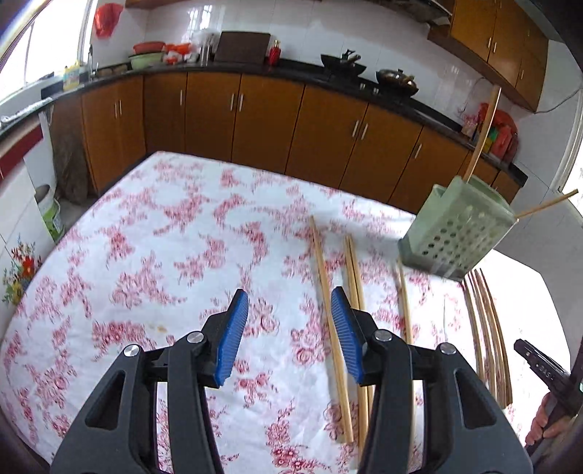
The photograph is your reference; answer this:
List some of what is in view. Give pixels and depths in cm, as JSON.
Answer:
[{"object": "pale green perforated utensil holder", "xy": [455, 229], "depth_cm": 22.5}, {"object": "flowered tablecloth", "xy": [164, 237], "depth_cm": 22.7}]

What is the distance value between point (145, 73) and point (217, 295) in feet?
5.610

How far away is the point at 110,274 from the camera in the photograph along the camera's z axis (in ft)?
0.569

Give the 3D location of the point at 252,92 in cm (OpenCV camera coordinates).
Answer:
(-22.3, -84.6, 111.0)

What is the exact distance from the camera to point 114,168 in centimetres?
113.4

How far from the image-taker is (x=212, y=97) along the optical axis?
1.142 m

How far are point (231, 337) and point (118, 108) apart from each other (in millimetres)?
1623

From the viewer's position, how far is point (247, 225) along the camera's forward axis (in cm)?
27.1

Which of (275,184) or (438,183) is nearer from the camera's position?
(275,184)

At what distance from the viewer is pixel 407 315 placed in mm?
218

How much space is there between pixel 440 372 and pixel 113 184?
68.84 inches

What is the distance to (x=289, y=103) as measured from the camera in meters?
1.143

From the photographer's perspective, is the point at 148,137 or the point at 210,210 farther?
the point at 148,137

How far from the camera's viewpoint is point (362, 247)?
288 mm

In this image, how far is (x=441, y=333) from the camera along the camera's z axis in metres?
0.209

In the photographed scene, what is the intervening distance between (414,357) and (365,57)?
76.43 inches

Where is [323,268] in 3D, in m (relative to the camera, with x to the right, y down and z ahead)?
(0.036, 0.035, 0.246)

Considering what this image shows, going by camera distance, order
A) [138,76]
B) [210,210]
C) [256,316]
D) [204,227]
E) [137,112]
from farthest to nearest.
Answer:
1. [137,112]
2. [138,76]
3. [210,210]
4. [204,227]
5. [256,316]
